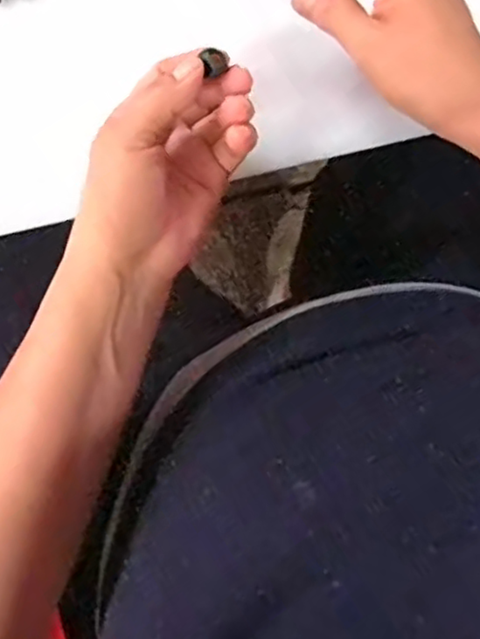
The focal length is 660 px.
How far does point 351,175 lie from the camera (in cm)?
80.0

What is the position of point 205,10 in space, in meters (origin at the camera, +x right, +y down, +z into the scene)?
(-0.023, -0.207, 0.416)

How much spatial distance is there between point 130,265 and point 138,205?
0.03 m

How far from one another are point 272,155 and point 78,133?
0.13 m

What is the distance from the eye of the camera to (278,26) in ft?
1.38

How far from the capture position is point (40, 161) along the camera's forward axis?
39.8 centimetres

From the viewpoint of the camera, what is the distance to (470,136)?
0.34m

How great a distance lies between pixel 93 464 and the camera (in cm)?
33.3

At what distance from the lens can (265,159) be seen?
0.43m

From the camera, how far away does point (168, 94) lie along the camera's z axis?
1.018 feet

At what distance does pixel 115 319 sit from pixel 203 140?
10.6 cm

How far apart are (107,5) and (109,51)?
0.106 ft

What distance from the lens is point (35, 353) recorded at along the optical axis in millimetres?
316

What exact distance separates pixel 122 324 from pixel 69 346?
2.8 centimetres

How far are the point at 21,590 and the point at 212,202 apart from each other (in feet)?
0.66

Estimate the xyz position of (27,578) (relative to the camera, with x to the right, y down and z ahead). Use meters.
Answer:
(-0.095, 0.111, 0.304)

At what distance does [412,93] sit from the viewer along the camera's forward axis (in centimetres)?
33.8

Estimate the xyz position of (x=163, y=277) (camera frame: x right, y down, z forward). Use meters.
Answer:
(-0.039, -0.022, 0.333)
